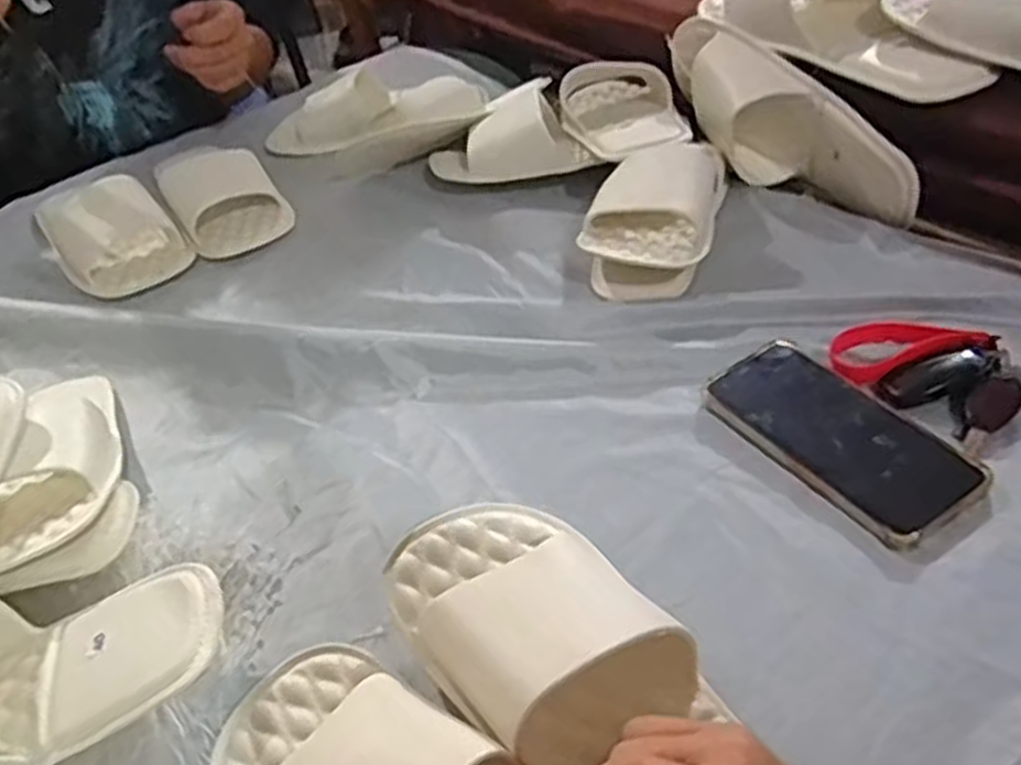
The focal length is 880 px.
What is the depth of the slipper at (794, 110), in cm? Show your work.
Opposite edges: (668, 46), (909, 226)
Actual size across the view ≈ 24.9 cm
Size in pixels = √((909 - 668)² + (226 - 46)²) = 301 px
Distance from the camera = focal length × actual size / size in pixels = 880 × 24.9 / 301 = 72.8 cm
